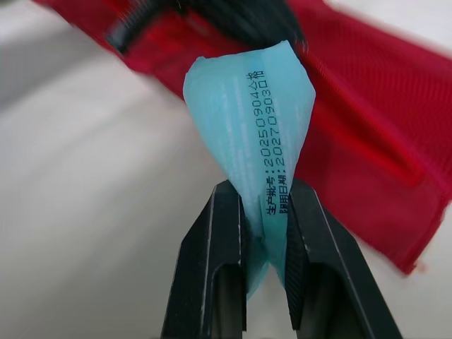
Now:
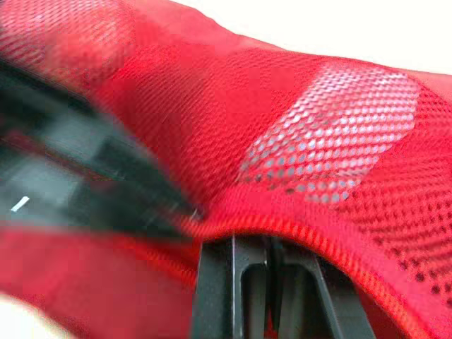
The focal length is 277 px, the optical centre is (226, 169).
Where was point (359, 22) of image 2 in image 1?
out of view
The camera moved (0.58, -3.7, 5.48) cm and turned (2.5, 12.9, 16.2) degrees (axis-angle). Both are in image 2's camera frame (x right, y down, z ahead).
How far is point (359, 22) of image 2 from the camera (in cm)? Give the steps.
Same point in image 1: out of view, so can't triangulate
Depth by eye ≈ 19.3 cm
